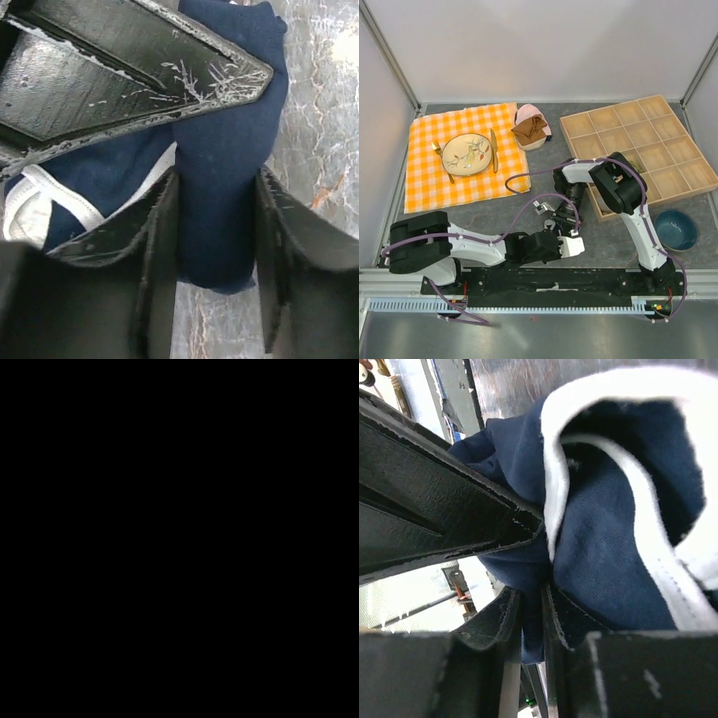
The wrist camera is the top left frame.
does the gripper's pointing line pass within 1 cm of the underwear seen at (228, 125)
No.
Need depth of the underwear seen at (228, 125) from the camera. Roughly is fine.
Around 13 cm.
